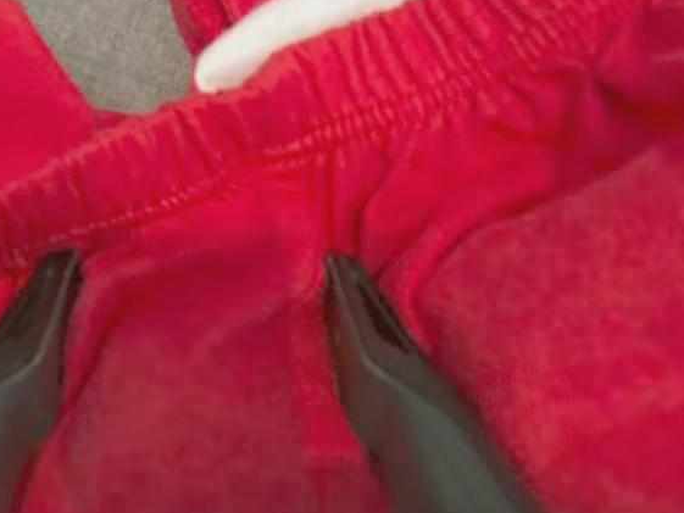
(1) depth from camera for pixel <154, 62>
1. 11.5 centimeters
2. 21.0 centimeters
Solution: 1. 11.5 centimeters
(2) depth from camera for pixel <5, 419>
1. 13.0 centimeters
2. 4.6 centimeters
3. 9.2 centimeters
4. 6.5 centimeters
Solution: 4. 6.5 centimeters
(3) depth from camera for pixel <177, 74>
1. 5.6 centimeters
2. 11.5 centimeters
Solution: 2. 11.5 centimeters
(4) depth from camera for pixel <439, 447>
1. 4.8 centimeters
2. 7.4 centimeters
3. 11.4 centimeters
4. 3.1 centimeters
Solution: 2. 7.4 centimeters
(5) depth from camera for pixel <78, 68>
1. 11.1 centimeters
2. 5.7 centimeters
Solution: 1. 11.1 centimeters
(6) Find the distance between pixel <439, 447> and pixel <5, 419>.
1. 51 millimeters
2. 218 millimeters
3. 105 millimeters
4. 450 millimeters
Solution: 1. 51 millimeters
